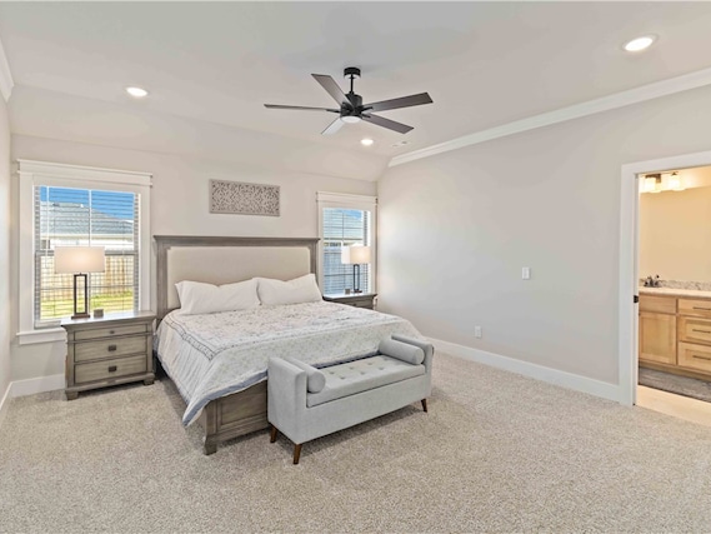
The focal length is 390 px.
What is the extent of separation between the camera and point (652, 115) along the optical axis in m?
3.33

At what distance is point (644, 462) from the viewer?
2.56 meters

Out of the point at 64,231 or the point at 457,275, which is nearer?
the point at 64,231

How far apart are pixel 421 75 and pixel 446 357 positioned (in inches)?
133

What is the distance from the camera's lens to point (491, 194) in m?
4.64

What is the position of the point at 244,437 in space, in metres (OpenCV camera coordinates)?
(-0.83, 1.27, 2.94)

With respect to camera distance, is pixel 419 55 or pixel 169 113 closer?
pixel 419 55

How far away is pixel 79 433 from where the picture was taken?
9.93ft

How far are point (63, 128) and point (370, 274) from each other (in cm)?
426

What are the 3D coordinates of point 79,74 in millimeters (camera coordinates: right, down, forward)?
(-2159, -1506, 3107)

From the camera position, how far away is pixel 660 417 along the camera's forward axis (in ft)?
10.6

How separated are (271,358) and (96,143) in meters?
3.15

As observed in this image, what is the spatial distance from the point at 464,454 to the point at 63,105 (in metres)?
4.45

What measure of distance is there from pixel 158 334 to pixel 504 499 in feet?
12.1

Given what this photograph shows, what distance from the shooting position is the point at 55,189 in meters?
4.02

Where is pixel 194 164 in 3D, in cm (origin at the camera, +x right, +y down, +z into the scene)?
(-194, -124, 477)

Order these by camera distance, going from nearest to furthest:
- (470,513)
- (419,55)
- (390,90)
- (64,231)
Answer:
(470,513)
(419,55)
(390,90)
(64,231)

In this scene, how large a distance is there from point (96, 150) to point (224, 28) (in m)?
2.62

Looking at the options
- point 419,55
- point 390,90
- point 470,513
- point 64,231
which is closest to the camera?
point 470,513

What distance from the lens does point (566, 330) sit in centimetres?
397

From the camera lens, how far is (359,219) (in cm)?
630

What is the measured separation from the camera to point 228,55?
2.79 m

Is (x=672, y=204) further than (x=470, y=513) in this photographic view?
Yes
